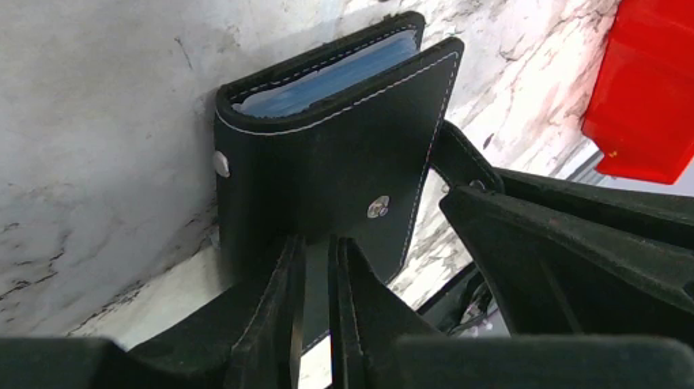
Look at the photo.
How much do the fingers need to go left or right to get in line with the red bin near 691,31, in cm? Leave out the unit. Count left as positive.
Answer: -20.3
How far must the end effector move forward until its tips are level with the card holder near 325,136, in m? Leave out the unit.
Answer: 0.005
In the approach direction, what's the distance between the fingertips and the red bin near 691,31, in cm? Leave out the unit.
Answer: 17.2
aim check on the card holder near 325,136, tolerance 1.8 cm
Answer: No.
